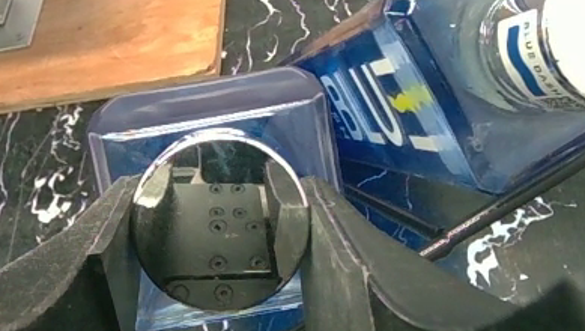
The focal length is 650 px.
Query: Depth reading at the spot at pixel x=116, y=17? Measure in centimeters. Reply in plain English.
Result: Depth: 53.2 cm.
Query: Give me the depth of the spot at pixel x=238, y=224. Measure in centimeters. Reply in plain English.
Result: I'd estimate 12.4 cm.
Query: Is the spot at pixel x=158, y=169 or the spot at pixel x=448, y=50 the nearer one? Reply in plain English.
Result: The spot at pixel x=158, y=169 is nearer the lens.
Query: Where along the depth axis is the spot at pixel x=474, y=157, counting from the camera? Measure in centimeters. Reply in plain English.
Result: Estimated at 16.9 cm.
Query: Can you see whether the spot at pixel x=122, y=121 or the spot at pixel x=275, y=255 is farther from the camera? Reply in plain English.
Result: The spot at pixel x=122, y=121 is further.
